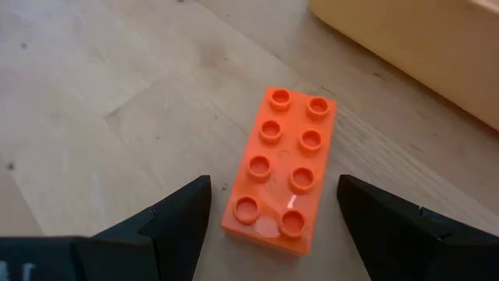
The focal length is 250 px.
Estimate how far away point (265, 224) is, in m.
0.077
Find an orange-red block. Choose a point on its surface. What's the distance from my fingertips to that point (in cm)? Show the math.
Where the fingertips would meet: at (275, 184), depth ≈ 10.9 cm
Orange-red block: at (273, 204), depth ≈ 8.0 cm
Ahead = object depth - fingertip depth = 8.0 - 10.9 = -2.9 cm
Right of the fingertips ≈ -0.3 cm
Down from the fingertips ≈ 0.1 cm
Straight-line distance = √(ahead² + right² + down²) = √((-2.9)² + (-0.3)² + 0.1²) = 2.9 cm
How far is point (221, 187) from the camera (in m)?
0.100
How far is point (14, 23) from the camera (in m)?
0.139
